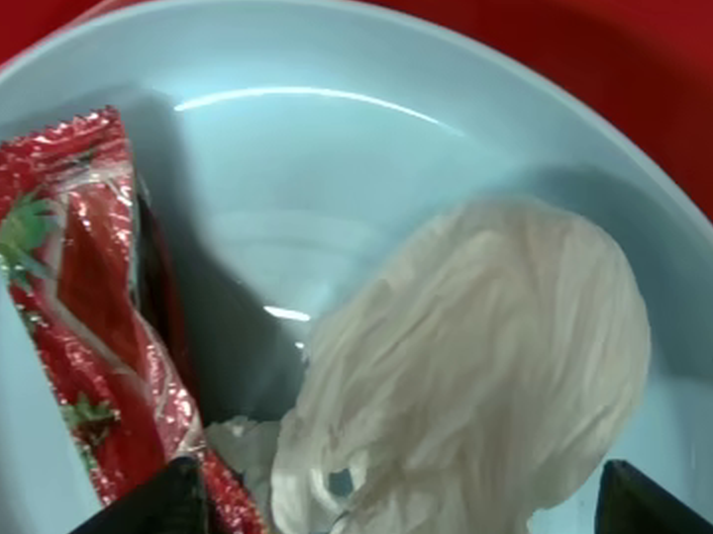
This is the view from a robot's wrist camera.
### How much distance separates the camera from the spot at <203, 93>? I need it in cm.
approximately 12.0 cm

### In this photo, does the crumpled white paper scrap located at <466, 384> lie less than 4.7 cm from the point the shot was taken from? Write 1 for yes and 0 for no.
0

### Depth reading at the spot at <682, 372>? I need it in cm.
approximately 10.1 cm

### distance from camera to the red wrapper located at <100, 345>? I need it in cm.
approximately 12.5 cm

